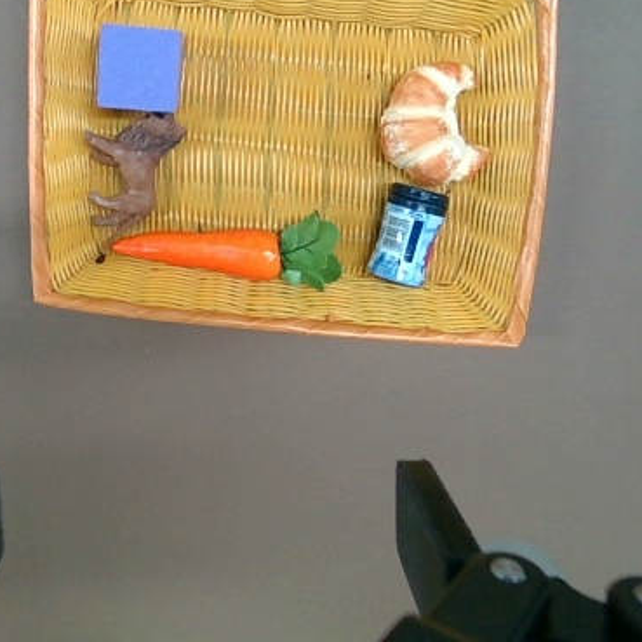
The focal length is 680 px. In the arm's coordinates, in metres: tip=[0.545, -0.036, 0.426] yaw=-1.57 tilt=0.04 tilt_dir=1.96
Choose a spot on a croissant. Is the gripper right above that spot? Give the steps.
Croissant: at (421, 141)
Where the gripper would land: (248, 235)
Offset right in the image ≈ 0.137 m
Offset up in the image ≈ 0.075 m
Image right, in the arm's axes = (cos(yaw), sin(yaw)) = (cos(-1.57), sin(-1.57)) = (0.001, -1.000)
Image up, in the arm's axes = (-sin(yaw), cos(yaw)) = (1.000, 0.001)
Move = offset right × image right + offset up × image up = 0.137 × (0.001, -1.000) + 0.075 × (1.000, 0.001) = (0.075, -0.137) m
Target = tip + move = (0.545, -0.036) + (0.075, -0.137) = (0.620, -0.173) m
Length of the move = √(0.075² + (-0.137)²) = 0.156 m
Lined up (within 0.02 m)? 0.156 ≥ 0.02, so no
